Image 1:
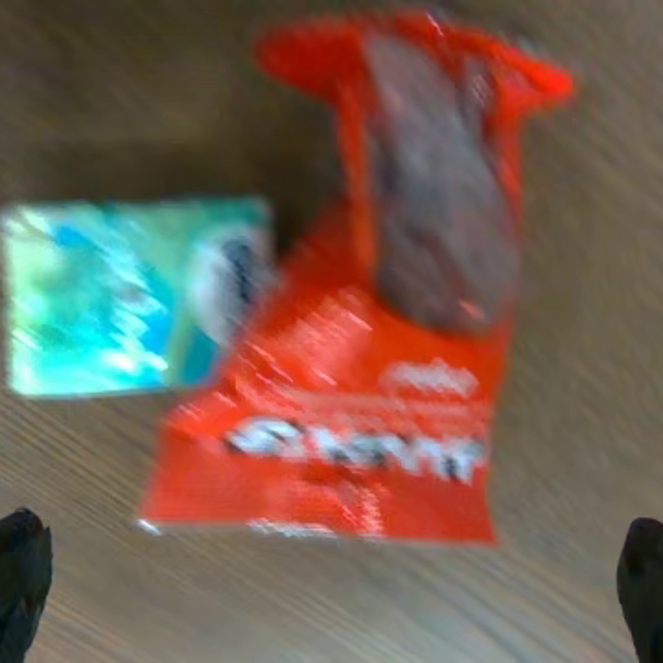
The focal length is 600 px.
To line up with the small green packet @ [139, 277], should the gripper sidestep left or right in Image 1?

left

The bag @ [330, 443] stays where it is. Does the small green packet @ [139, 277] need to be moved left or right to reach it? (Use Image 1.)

right

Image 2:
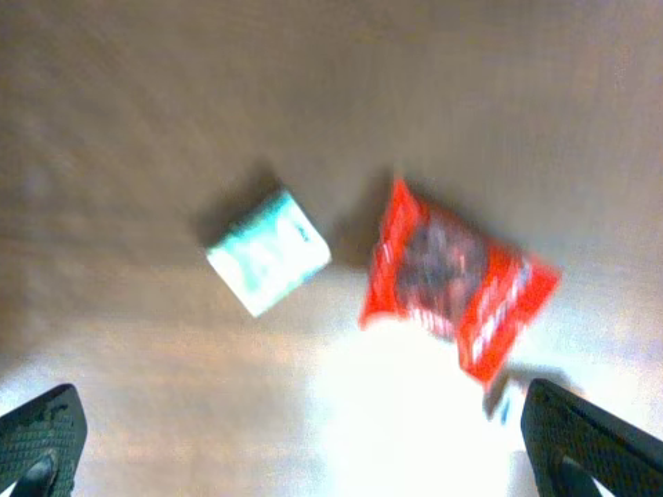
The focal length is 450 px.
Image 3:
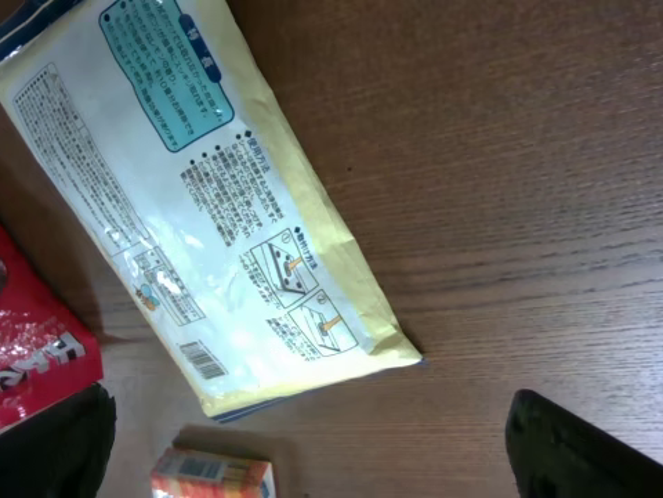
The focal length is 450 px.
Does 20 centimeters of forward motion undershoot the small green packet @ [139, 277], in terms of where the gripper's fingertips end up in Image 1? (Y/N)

N

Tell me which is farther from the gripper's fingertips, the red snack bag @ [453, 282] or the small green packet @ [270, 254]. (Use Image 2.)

red snack bag

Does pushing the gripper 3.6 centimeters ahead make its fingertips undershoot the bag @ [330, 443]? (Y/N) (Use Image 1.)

Y

